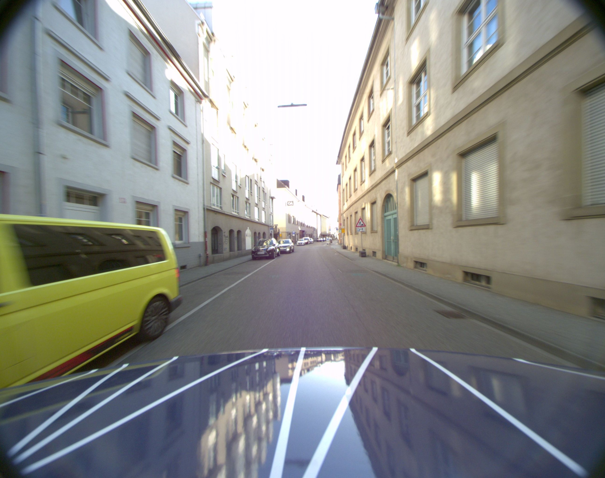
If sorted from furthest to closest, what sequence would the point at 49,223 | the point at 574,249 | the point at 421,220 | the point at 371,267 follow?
the point at 371,267
the point at 421,220
the point at 49,223
the point at 574,249

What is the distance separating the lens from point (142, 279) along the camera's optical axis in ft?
10.8

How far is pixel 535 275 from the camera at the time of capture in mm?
4326

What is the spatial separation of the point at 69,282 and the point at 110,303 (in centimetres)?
57

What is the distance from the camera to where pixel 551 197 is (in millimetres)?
4013

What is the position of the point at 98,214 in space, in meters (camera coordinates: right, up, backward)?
(-6.08, 0.80, -6.28)

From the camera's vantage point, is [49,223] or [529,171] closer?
[529,171]

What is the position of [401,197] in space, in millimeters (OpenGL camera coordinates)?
(4646, 2082, -10060)

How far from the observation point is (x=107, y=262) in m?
2.78

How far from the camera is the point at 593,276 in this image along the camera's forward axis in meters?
3.47

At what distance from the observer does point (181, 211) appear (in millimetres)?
10150

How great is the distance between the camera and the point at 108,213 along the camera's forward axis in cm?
644

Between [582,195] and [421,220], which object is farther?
[421,220]

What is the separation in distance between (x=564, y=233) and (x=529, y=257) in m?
0.77

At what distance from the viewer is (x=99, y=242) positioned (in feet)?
9.10

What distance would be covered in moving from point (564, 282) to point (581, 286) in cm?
26

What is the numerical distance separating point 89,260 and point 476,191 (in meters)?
8.34

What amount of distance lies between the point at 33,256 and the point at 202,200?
36.1ft

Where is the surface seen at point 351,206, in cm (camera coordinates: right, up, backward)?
(520, 374, -2294)

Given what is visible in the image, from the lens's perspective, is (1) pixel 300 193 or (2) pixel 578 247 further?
(1) pixel 300 193

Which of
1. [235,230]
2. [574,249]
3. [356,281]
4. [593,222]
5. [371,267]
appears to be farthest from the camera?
[235,230]

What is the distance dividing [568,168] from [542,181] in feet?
1.56

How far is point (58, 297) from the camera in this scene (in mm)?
2162
